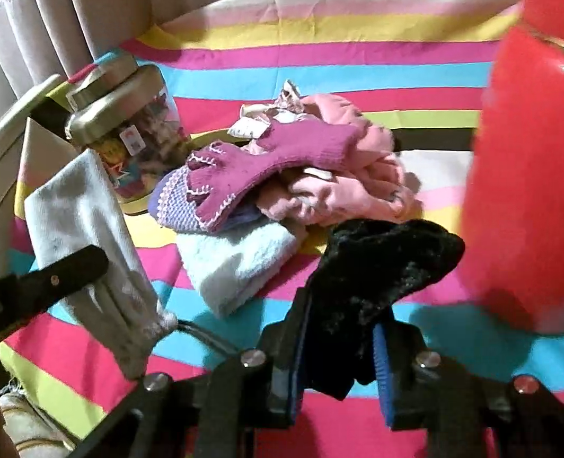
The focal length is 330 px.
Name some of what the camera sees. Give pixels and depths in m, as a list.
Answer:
- magenta glove [275, 161]: 0.228 m
- pale blue towel [237, 263]: 0.252 m
- black fuzzy sock [381, 268]: 0.105 m

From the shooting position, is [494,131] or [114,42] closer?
[494,131]

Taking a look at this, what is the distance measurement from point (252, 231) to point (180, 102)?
369 mm

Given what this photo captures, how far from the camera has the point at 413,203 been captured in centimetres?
26.6

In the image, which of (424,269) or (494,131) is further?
(494,131)

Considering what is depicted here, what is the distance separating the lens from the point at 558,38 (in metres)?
0.073

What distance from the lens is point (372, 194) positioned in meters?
0.243

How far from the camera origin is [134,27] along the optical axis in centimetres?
52.6

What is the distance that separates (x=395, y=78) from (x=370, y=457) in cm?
46.2

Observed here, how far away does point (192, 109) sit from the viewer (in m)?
0.511

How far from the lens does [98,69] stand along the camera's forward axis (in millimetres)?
303

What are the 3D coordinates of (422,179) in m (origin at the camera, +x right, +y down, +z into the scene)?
(0.129, -0.045, 0.281)

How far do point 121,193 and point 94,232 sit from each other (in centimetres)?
24.5

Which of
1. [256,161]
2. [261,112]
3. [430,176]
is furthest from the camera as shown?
[261,112]

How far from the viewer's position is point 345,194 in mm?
219

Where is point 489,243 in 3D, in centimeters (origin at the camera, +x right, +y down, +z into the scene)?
(11.3, 0.9, 15.4)

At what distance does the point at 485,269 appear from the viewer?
16.7cm

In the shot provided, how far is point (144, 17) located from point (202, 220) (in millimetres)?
544
